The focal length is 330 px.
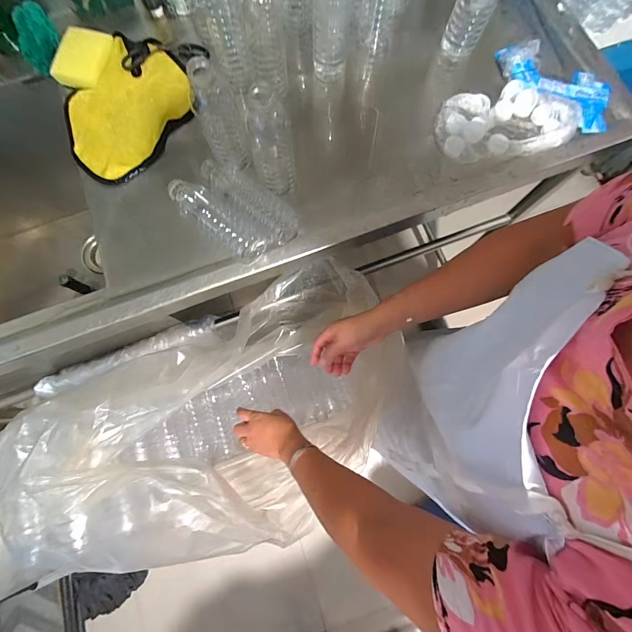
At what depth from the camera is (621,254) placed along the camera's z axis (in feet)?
0.723

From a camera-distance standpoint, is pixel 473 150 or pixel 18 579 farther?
pixel 18 579

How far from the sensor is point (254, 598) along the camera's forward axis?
1.307 metres

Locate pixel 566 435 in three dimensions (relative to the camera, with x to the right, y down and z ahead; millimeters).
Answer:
(148, 71, 194)

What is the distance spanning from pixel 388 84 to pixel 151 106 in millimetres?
410

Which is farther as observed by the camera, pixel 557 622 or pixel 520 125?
pixel 520 125

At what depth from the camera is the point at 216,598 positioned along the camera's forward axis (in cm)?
127.9

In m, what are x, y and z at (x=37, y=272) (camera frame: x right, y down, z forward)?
(-0.761, -0.118, 0.894)

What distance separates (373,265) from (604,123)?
0.469 meters

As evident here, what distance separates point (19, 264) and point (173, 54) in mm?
714

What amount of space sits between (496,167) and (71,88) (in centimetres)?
73.5

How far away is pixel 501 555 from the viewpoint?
21.1cm

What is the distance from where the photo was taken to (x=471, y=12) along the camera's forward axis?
0.506 meters

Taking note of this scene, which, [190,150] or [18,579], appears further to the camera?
[18,579]

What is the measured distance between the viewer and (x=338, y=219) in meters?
0.518

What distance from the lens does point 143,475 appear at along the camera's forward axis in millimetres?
408

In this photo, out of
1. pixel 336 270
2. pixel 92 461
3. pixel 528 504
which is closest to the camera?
pixel 528 504

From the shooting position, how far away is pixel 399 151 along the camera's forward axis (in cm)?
55.7

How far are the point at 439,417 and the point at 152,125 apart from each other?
2.044 feet

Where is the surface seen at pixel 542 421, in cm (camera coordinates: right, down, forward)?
(14.7, 6.9, 21.3)

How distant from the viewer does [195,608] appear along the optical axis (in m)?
1.240

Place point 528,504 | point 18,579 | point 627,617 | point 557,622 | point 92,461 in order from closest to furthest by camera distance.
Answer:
point 627,617 < point 557,622 < point 528,504 < point 92,461 < point 18,579

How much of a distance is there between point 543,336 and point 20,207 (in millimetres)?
1190
